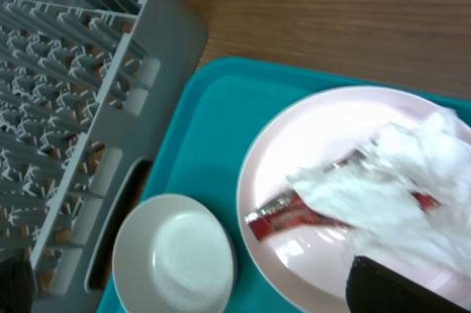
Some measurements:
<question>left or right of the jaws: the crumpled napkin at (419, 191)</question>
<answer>right</answer>
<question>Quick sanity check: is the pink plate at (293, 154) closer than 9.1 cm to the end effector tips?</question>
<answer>No.</answer>
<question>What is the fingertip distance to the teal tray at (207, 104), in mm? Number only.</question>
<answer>270</answer>
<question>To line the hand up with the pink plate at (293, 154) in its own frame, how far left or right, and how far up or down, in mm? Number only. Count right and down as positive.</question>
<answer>[92, 52]</answer>
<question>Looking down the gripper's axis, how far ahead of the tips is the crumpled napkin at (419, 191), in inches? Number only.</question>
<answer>4.9</answer>
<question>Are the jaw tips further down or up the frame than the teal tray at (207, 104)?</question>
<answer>Down.</answer>
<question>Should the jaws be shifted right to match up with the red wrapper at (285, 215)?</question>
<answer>Yes.</answer>
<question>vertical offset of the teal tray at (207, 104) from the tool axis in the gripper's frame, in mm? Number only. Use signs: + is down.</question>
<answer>27</answer>
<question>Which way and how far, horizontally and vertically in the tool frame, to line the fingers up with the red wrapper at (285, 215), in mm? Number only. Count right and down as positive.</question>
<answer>[75, 81]</answer>
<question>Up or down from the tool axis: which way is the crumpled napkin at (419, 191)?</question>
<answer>down</answer>
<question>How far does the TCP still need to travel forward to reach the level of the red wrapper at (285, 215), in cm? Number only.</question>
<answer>14.4</answer>
